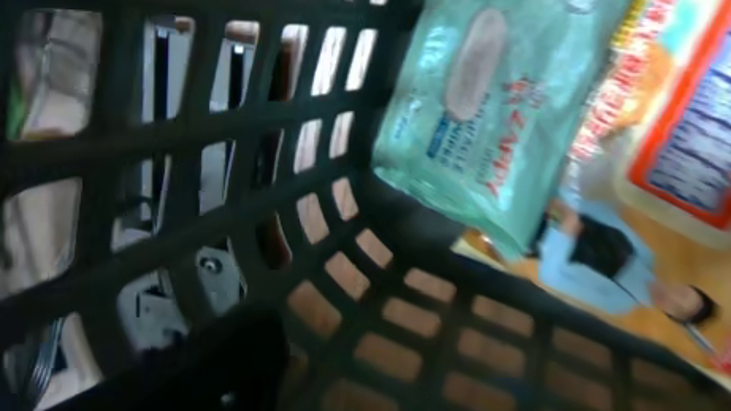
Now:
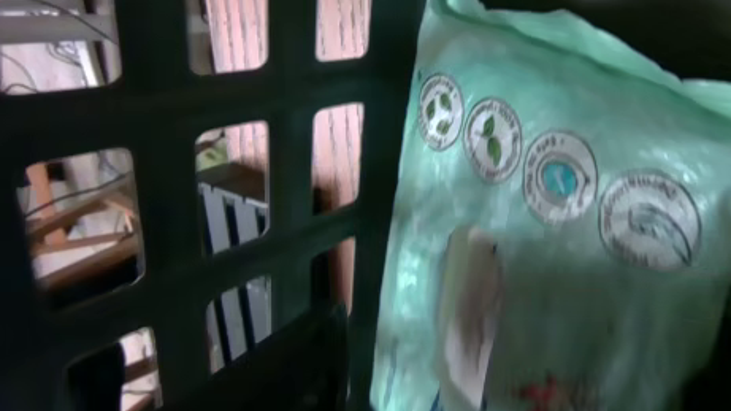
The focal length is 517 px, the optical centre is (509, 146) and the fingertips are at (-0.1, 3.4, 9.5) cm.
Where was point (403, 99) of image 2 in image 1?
out of view
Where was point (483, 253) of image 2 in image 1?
[495, 17]
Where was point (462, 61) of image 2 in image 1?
out of view
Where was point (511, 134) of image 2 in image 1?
out of view
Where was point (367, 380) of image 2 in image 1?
[366, 130]
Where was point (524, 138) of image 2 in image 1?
out of view
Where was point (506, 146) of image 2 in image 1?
out of view
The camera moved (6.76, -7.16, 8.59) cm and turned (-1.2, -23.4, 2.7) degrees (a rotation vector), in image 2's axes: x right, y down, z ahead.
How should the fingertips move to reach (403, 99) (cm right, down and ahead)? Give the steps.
Match in image 1: out of view, so can't triangulate
Depth by eye ≈ 12.0 cm
Right of the camera = (x - centre x) * depth / focal length = (403 - 509) * 12.0 / 517 = -2.5 cm
Down from the camera = (y - centre y) * depth / focal length = (99 - 146) * 12.0 / 517 = -1.1 cm
From the fingertips = (right, down, depth) - fingertips = (-2.5, -1.1, 12.0) - (-0.1, 3.4, 9.5) = (-2.4, -4.5, 2.5) cm
Between the fingers? no
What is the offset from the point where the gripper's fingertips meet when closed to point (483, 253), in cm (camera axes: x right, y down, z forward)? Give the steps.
Match in image 1: (495, 17)
Lens distortion: small
Without the rotation = (495, 17) rotated by (1.2, 23.4, -2.7) degrees = (710, -9)
Parallax in y = -9 - 253 = -262 px
Pixels from centre = -9 - 146 = -155 px
Depth = (focal length * move down - pixels from centre * move ahead) / parallax = (517 * (-7.16) - (-155) * 8.59) / (-262) = (-3701.72 - (-1331.45)) / (-262) = -2370.27 / (-262) = 9.0 cm
Right of the camera = (x - centre x) * depth / focal length = (483 - 509) * 9.0 / 517 = -0.5 cm
Down from the camera = (y - centre y) * depth / focal length = (253 - 146) * 9.0 / 517 = 1.9 cm
From the fingertips = (right, down, depth) - fingertips = (-0.5, 1.9, 9.0) - (-0.1, 3.4, 9.5) = (-0.4, -1.5, -0.5) cm
Between the fingers? maybe
